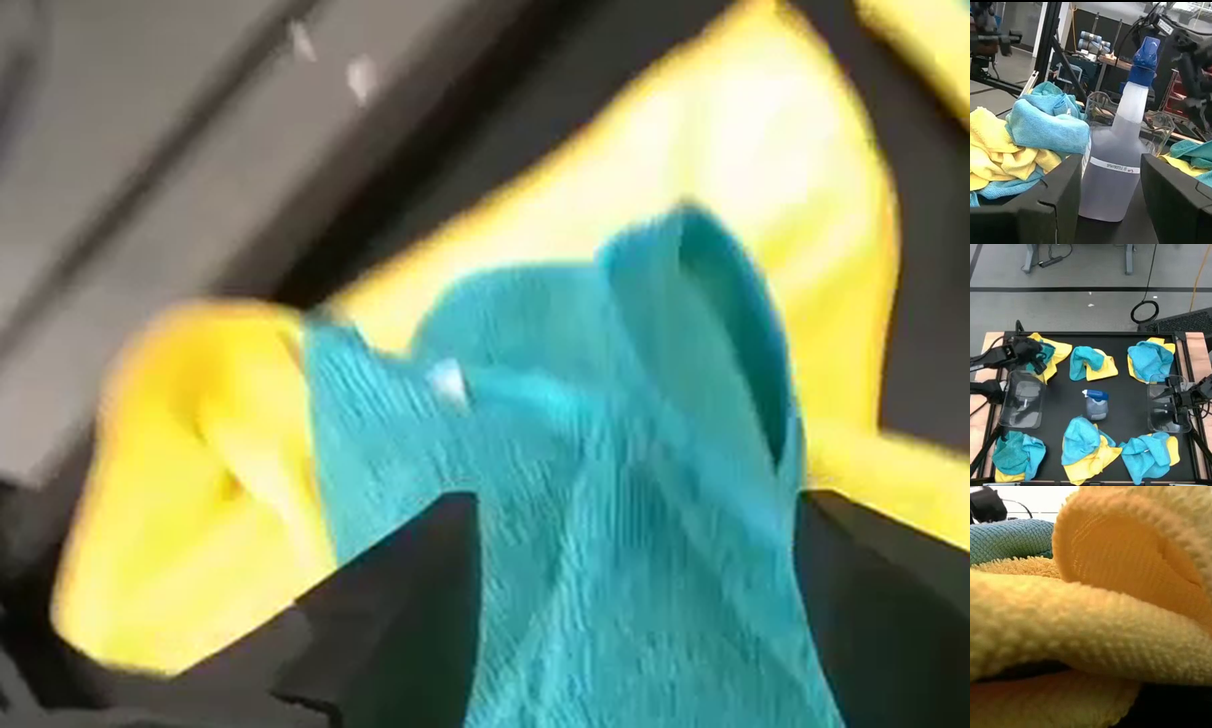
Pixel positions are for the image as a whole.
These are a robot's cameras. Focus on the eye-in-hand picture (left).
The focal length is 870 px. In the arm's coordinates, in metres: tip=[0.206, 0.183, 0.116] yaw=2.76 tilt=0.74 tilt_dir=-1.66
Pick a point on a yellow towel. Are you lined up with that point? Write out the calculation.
Yellow towel: pixel (765, 201)
Spot straight below the gripper: (700, 606)
Error right in the picture ~ 0.021 m
Error up in the picture ~ 0.115 m
Picture right, in the arm's axes = (cos(yaw), sin(yaw)) = (cos(2.76), sin(2.76)) = (-0.928, 0.372)
Picture up, in the arm's axes = (-sin(yaw), cos(yaw)) = (-0.372, -0.928)
Move = error right * picture right + error up * picture up = 0.021 * (-0.928, 0.372) + 0.115 * (-0.372, -0.928) = (-0.062, -0.099) m
Goal = tip + move = (0.206, 0.183) + (-0.062, -0.099) = (0.144, 0.084) m
Distance to move = sqrt((-0.062)**2 + (-0.099)**2) = 0.117 m
Lined up (within 0.02 m)? 0.117 >= 0.02, so no
